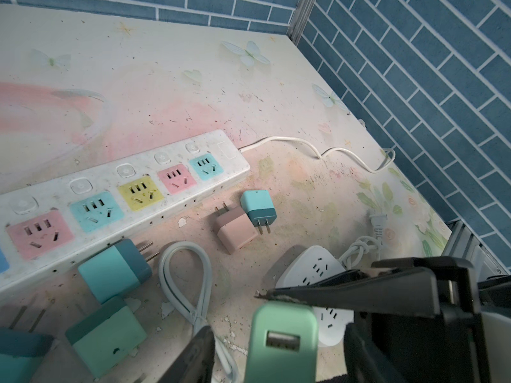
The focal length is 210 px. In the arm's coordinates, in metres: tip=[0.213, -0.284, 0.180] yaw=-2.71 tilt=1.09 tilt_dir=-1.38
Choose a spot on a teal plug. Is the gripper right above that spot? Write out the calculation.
Teal plug: at (257, 204)
Spot straight below the gripper: (275, 333)
Offset right in the image ≈ 0.036 m (measured in the arm's xy plane; from this camera angle, the point appears left of the landing spot)
Offset up in the image ≈ 0.160 m
Image right, in the arm's axes = (cos(yaw), sin(yaw)) = (cos(-2.71), sin(-2.71)) = (-0.908, -0.418)
Image up, in the arm's axes = (-sin(yaw), cos(yaw)) = (0.418, -0.908)
Move = offset right × image right + offset up × image up = 0.036 × (-0.908, -0.418) + 0.160 × (0.418, -0.908) = (0.034, -0.160) m
Target = tip + move = (0.213, -0.284) + (0.034, -0.160) = (0.247, -0.444) m
Length of the move = √(0.034² + (-0.160)²) = 0.164 m
Lined up (within 0.02 m)? 0.164 ≥ 0.02, so no
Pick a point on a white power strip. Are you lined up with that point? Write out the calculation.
White power strip: at (61, 234)
Spot straight below the gripper: (275, 333)
Offset right in the image ≈ -0.148 m
Offset up in the image ≈ 0.080 m
Image right, in the arm's axes = (cos(yaw), sin(yaw)) = (cos(-2.71), sin(-2.71)) = (-0.908, -0.418)
Image up, in the arm's axes = (-sin(yaw), cos(yaw)) = (0.418, -0.908)
Move = offset right × image right + offset up × image up = -0.148 × (-0.908, -0.418) + 0.080 × (0.418, -0.908) = (0.168, -0.011) m
Target = tip + move = (0.213, -0.284) + (0.168, -0.011) = (0.381, -0.295) m
Length of the move = √(0.168² + (-0.011)²) = 0.168 m
Lined up (within 0.02 m)? 0.168 ≥ 0.02, so no
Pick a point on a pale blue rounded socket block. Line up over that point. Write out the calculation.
Pale blue rounded socket block: at (204, 164)
Spot straight below the gripper: (275, 333)
Offset right in the image ≈ -0.044 m
Offset up in the image ≈ 0.199 m
Image right, in the arm's axes = (cos(yaw), sin(yaw)) = (cos(-2.71), sin(-2.71)) = (-0.908, -0.418)
Image up, in the arm's axes = (-sin(yaw), cos(yaw)) = (0.418, -0.908)
Move = offset right × image right + offset up × image up = -0.044 × (-0.908, -0.418) + 0.199 × (0.418, -0.908) = (0.123, -0.162) m
Target = tip + move = (0.213, -0.284) + (0.123, -0.162) = (0.336, -0.446) m
Length of the move = √(0.123² + (-0.162)²) = 0.203 m
Lined up before the move (within 0.02 m)? 0.203 ≥ 0.02, so no
